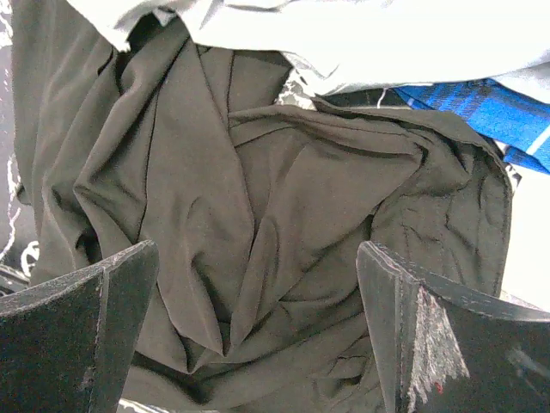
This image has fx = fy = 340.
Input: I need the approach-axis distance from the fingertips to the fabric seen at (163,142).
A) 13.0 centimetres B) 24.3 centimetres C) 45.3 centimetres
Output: A
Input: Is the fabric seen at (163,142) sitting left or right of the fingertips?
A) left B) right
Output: A
